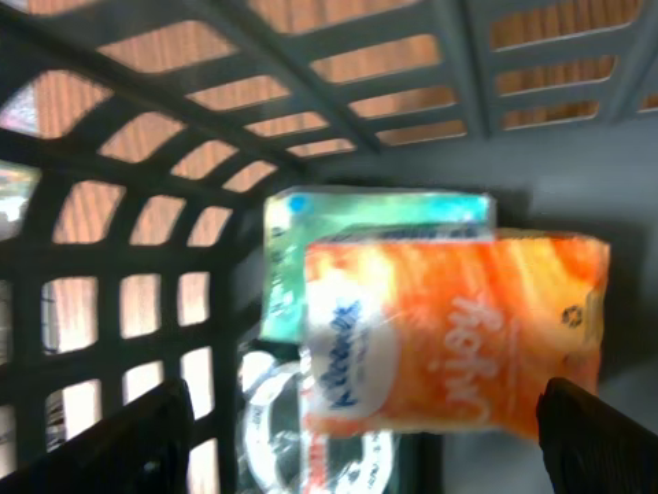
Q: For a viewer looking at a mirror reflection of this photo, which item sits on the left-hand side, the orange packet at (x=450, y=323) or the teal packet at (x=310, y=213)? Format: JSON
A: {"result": "the orange packet"}
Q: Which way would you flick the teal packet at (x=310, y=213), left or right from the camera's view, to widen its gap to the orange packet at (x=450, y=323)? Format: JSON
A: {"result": "left"}
